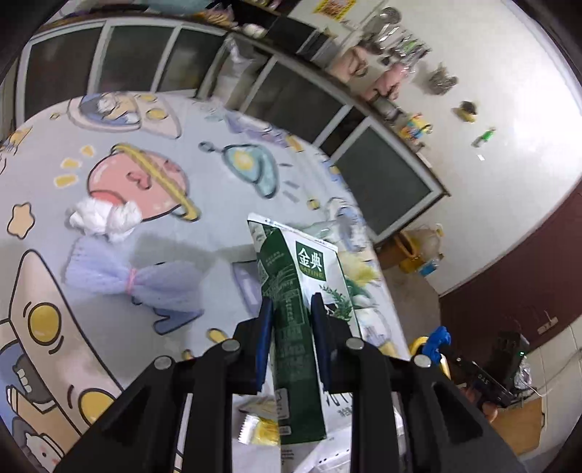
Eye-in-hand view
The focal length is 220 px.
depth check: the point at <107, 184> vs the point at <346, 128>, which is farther the point at <346, 128>
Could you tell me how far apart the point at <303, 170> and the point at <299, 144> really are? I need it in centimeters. approx. 13.3 centimetres
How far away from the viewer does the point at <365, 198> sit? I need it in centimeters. approx. 132.8 centimetres
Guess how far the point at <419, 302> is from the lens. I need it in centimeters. approx. 169.3 centimetres
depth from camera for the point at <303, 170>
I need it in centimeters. approx. 51.9 centimetres
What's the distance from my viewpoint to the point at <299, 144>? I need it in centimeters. approx. 59.5 centimetres
